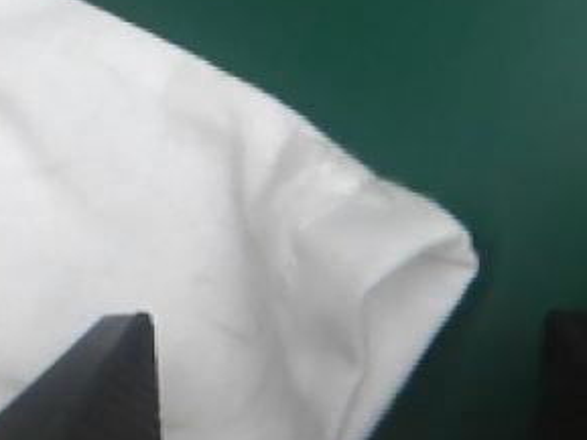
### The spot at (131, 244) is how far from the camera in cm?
15.0 cm

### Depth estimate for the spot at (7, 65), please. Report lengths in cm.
15.9 cm

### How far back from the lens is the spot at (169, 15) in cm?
15.9 cm

